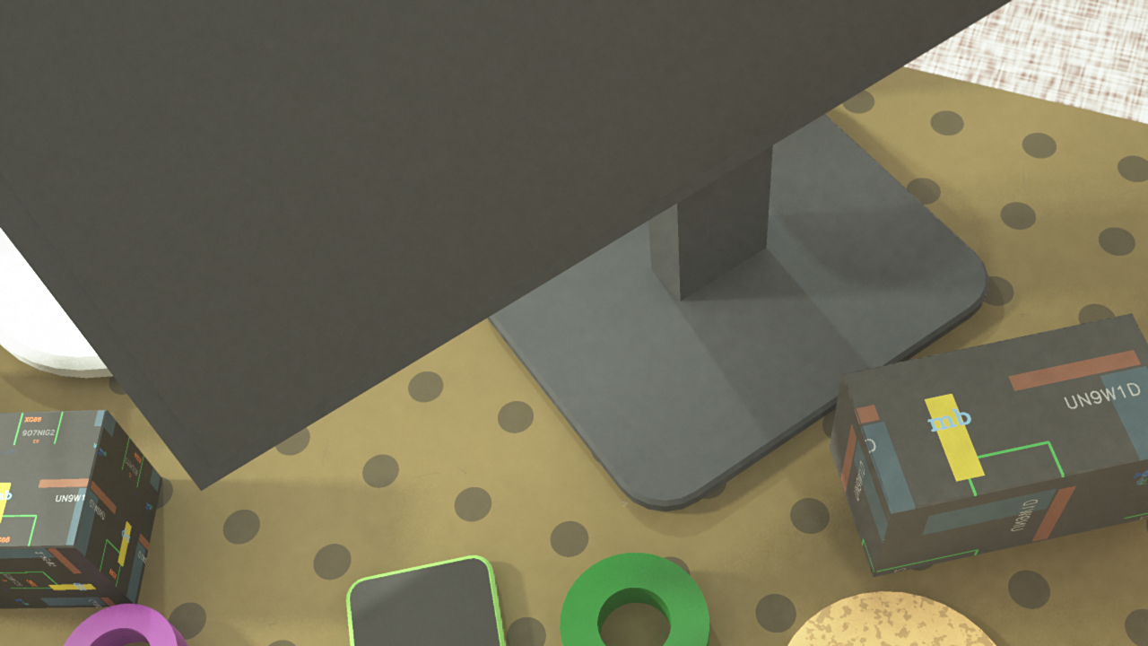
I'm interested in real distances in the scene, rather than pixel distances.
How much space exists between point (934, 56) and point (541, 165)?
46.39 inches

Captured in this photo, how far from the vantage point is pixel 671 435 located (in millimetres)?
625

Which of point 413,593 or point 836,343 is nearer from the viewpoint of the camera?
point 413,593

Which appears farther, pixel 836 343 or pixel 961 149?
pixel 961 149

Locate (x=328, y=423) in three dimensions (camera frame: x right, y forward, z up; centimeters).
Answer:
(-12.2, 65.6, -5.0)

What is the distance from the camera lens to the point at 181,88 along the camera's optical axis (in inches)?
14.79

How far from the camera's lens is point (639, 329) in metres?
0.658

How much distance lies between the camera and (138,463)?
2.030 ft

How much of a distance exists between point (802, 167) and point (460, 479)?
248mm

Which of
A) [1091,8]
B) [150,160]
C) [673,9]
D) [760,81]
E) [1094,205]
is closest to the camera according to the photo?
[150,160]

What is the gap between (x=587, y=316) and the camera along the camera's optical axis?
665 millimetres

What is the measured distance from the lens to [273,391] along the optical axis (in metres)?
0.502

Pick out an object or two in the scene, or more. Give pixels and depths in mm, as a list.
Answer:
- box (995, 444): 542 mm

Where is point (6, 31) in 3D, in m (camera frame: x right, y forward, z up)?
(-0.143, 0.331, 0.073)

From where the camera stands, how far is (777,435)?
0.620 m

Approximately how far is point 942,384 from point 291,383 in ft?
0.887

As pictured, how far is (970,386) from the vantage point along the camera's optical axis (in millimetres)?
557

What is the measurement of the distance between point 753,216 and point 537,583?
0.676 ft
